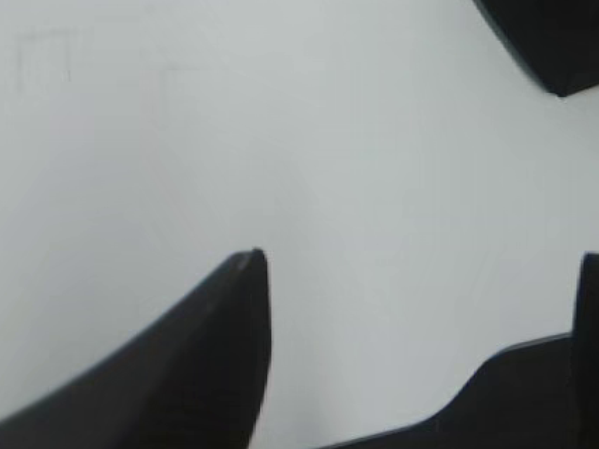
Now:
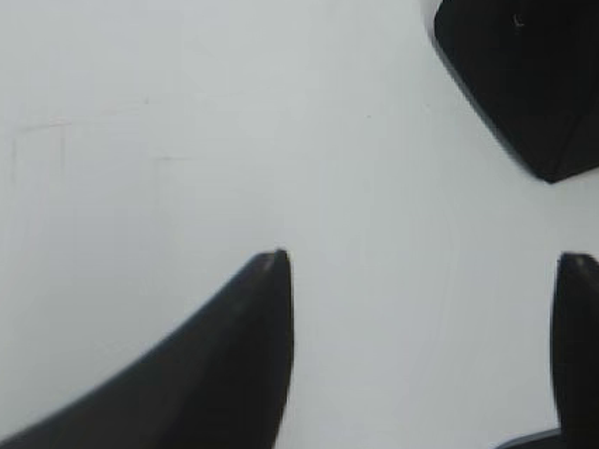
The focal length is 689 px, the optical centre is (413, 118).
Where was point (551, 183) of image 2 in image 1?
[563, 97]
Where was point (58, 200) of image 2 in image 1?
[67, 110]
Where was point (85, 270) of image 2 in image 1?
[97, 181]
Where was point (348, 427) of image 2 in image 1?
[356, 332]
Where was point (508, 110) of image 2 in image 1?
[520, 22]
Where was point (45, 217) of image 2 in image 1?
[55, 127]
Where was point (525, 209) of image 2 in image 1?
[534, 123]
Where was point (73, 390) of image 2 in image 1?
[92, 295]
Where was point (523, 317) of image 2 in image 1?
[528, 230]
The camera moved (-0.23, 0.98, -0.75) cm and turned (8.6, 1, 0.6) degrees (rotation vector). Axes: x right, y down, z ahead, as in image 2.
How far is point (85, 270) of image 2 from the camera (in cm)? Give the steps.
Same point in image 1: (97, 181)
Lens distortion: small
Without the rotation = (97, 181) rotated by (-8.6, -1, -0.6) degrees = (75, 292)
Disparity in y = 292 − 270 = 22 px
Pixels from centre = 292 − 118 = 174 px
Depth = (focal length × move down − pixels from centre × move ahead) ÷ disparity = (689 × 0.98 − 174 × (-0.75)) ÷ 22 = (675.22 − (-130.5)) ÷ 22 = 805.72 ÷ 22 = 36.6 cm
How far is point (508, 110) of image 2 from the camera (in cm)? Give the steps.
Same point in image 1: (520, 22)
Lens distortion: small
Without the rotation = (520, 22) rotated by (-8.6, -1, -0.6) degrees = (506, 125)
Disparity in y = 125 − 110 = 15 px
Pixels from centre = 125 − 118 = 7 px
Depth = (focal length × move down − pixels from centre × move ahead) ÷ disparity = (689 × 0.98 − 7 × (-0.75)) ÷ 15 = (675.22 − (-5.25)) ÷ 15 = 680.47 ÷ 15 = 45.4 cm
